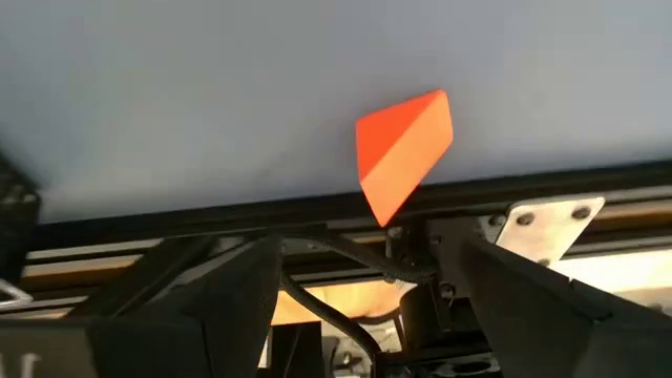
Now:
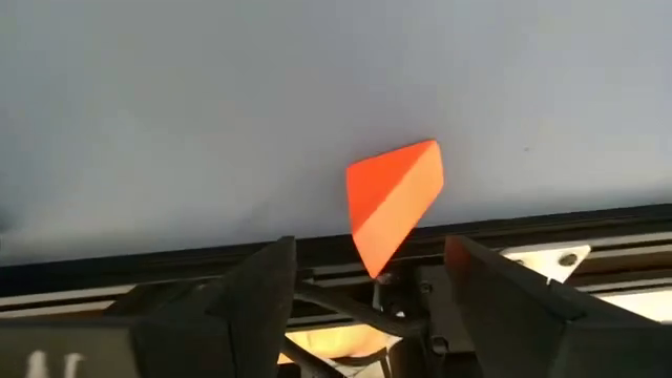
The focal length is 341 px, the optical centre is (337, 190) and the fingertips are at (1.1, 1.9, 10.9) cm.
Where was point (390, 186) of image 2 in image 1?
[395, 136]
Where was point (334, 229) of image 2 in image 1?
[345, 185]
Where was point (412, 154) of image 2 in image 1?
[419, 105]
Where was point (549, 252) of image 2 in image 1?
[561, 205]
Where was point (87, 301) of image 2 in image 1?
[118, 255]
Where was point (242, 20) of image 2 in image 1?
out of view
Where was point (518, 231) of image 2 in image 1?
[528, 186]
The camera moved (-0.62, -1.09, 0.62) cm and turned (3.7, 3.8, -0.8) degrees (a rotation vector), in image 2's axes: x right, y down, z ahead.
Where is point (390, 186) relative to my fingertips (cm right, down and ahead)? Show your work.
Same point in image 1: (395, 136)
Lens distortion: small
Corrected for the turn = (395, 136) rotated by (-3.7, -3.8, 0.8) degrees = (372, 159)
Parallax in y = 159 − 186 = -27 px
Pixels from centre = 159 − 190 = -31 px
Depth = (focal length × move down − pixels from centre × move ahead) / parallax = (341 × (-1.09) − (-31) × 0.62) / (-27) = (-371.69 − (-19.22)) / (-27) = -352.47 / (-27) = 13.1 cm
Right of the camera = (x − centre x) × depth / focal length = (390 − 337) × 13.1 / 341 = 2.0 cm
Down from the camera = (y − centre y) × depth / focal length = (186 − 190) × 13.1 / 341 = -0.2 cm
Offset = (right, down, depth) − fingertips = (2.0, -0.2, 13.1) − (1.1, 1.9, 10.9) = (0.9, -2.1, 2.2) cm
Between the fingers? no
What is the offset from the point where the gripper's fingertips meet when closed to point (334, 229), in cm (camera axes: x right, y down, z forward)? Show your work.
Same point in image 1: (345, 185)
Lens distortion: small
Corrected for the turn = (345, 185) rotated by (-3.7, -3.8, 0.8) degrees = (322, 207)
Parallax in y = 207 − 229 = -22 px
Pixels from centre = 207 − 190 = 17 px
Depth = (focal length × move down − pixels from centre × move ahead) / parallax = (341 × (-1.09) − 17 × 0.62) / (-22) = (-371.69 − 10.54) / (-22) = -382.23 / (-22) = 17.4 cm
Right of the camera = (x − centre x) × depth / focal length = (334 − 337) × 17.4 / 341 = -0.2 cm
Down from the camera = (y − centre y) × depth / focal length = (229 − 190) × 17.4 / 341 = 2.0 cm
Offset = (right, down, depth) − fingertips = (-0.2, 2.0, 17.4) − (1.1, 1.9, 10.9) = (-1.3, 0.1, 6.5) cm
Between the fingers? no
